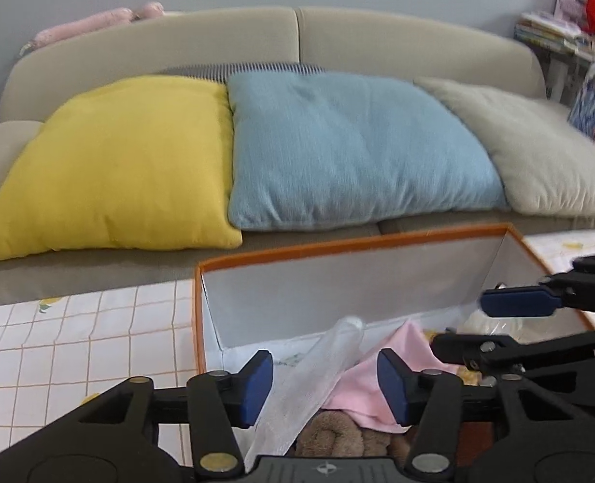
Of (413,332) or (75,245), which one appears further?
(75,245)

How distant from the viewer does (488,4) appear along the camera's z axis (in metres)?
1.045

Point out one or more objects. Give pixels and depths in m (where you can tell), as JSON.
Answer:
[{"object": "white mesh fabric", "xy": [310, 387]}, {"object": "yellow pillow", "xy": [122, 162], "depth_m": 0.419}, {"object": "beige sofa", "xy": [247, 32], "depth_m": 0.905}, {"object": "beige pillow", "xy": [537, 148], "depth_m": 0.503}, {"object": "pink cloth", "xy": [362, 388], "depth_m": 0.230}, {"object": "blue pillow", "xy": [354, 148], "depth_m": 0.461}]

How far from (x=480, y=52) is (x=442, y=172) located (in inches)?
35.48

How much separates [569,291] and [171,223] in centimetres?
38.9

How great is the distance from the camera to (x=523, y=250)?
0.288 m

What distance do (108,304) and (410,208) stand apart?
0.399 m

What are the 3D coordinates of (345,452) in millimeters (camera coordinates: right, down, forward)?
(28, 133, 199)

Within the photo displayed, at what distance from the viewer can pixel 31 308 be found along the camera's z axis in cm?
36.2

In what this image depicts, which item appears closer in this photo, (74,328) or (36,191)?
(74,328)

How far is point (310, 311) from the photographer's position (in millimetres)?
322

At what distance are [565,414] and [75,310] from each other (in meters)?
0.447

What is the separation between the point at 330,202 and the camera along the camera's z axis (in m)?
0.435

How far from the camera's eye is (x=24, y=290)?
39.6cm

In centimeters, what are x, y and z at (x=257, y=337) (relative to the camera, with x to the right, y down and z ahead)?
(-3.8, 8.9, 32.8)

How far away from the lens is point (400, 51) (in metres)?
0.977

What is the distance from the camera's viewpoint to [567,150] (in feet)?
1.698

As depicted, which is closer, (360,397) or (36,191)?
(360,397)
